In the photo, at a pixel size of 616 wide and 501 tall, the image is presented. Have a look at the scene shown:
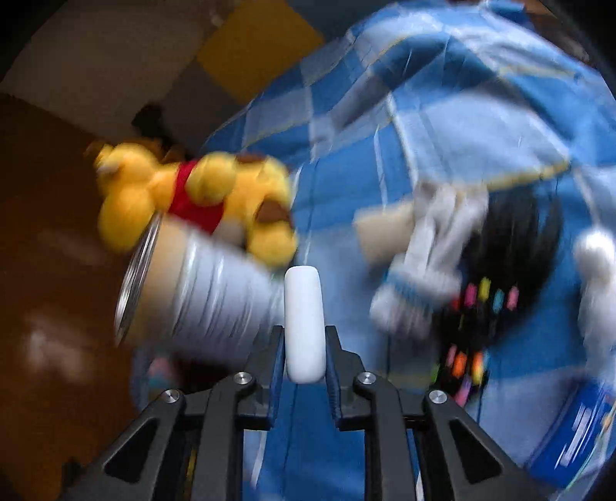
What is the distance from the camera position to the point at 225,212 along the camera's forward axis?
248 mm

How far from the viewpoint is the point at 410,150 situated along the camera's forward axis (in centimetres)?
21.9

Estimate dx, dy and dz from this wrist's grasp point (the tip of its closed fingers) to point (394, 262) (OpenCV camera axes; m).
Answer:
(0.067, -0.041, 0.036)

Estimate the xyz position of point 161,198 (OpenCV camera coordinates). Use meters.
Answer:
(-0.159, -0.080, 0.223)

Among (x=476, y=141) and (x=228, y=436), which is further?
(x=476, y=141)

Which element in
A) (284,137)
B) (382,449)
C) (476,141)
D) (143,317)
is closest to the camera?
(382,449)

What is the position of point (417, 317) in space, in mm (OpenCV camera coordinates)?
(78, 32, 145)

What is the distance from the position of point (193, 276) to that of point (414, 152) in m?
0.251

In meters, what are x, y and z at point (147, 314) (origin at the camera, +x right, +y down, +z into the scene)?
(-0.115, 0.033, 0.146)

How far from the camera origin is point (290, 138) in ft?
1.422

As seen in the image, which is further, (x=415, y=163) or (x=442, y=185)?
(x=415, y=163)

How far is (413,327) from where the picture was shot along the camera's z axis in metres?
0.150

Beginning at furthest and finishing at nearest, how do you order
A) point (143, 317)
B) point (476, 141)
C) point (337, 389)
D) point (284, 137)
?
point (284, 137) → point (476, 141) → point (143, 317) → point (337, 389)

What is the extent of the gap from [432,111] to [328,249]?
0.224 meters

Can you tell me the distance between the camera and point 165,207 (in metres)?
0.232

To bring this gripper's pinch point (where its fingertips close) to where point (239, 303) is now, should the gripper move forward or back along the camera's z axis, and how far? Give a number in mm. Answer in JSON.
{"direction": "forward", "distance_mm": 74}

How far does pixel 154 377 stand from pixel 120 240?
213 millimetres

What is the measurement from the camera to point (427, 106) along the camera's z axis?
22.1 cm

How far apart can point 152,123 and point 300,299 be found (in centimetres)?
124.7

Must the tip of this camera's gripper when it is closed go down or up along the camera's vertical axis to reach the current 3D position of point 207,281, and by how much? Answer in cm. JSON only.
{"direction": "up", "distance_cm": 2.7}

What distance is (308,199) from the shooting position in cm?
30.5

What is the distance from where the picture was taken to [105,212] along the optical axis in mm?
193

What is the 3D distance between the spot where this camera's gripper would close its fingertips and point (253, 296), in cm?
10.1

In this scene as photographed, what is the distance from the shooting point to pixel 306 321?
110 mm

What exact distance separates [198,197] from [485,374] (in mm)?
278

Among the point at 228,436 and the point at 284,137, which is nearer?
the point at 228,436

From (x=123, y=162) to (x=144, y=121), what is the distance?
1.047 m
